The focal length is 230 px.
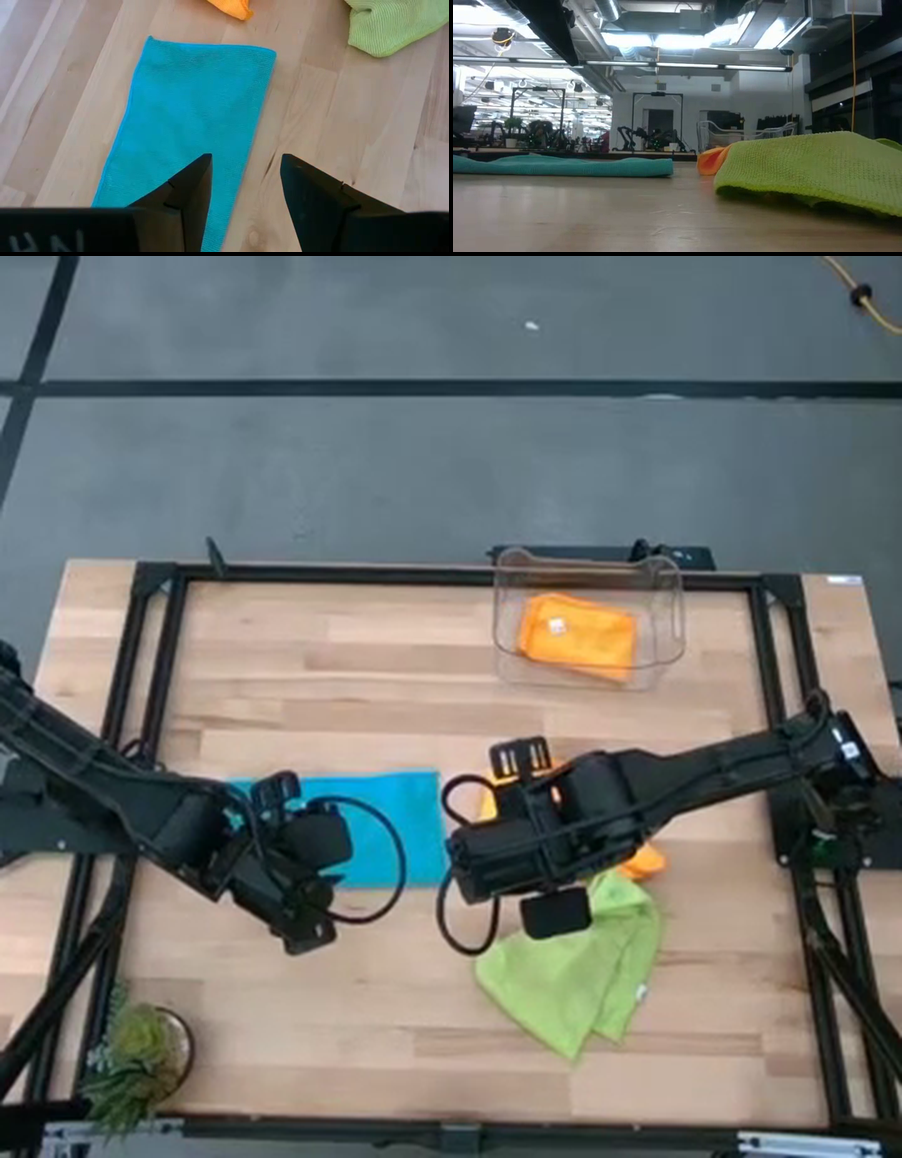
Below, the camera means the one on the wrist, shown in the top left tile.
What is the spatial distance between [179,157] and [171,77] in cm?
9.3

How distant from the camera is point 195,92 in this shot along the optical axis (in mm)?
260

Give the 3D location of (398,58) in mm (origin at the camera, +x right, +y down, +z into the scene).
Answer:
(192, -78, 251)

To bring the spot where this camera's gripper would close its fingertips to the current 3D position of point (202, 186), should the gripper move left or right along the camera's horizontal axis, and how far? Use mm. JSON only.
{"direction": "left", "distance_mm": 18}

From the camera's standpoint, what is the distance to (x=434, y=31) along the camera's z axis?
0.247 meters

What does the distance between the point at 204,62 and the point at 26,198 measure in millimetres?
260

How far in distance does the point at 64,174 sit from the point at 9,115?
0.348 ft

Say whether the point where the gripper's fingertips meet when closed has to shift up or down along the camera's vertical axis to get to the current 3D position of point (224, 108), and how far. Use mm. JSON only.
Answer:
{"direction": "up", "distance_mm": 41}

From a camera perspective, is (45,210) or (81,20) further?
(81,20)

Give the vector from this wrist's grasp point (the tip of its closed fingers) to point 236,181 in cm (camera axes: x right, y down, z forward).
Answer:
(0.1, 3.8, 13.3)

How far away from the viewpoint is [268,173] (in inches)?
9.59

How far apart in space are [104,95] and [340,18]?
0.294m

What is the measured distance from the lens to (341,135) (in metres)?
0.244

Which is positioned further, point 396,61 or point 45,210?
point 396,61

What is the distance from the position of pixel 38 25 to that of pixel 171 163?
25.8 centimetres

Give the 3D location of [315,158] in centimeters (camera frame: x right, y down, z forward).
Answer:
(9.4, 3.2, 24.2)

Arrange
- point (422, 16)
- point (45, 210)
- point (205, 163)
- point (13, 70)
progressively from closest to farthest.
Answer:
point (45, 210), point (205, 163), point (422, 16), point (13, 70)

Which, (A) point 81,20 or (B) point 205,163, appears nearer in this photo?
(B) point 205,163

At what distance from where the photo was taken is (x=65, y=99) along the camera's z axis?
27.5cm

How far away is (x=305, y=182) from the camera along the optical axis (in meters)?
0.079

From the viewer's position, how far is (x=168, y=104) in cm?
26.0

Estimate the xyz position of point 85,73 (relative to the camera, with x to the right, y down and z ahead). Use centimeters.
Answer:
(-17.3, -6.7, 27.8)

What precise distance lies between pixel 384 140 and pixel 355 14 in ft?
0.459

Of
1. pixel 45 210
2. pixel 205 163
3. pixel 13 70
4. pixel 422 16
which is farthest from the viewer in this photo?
pixel 13 70

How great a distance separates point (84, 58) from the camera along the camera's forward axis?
0.282 meters

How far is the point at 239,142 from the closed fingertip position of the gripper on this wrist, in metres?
0.139

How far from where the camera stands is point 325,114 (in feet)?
0.815
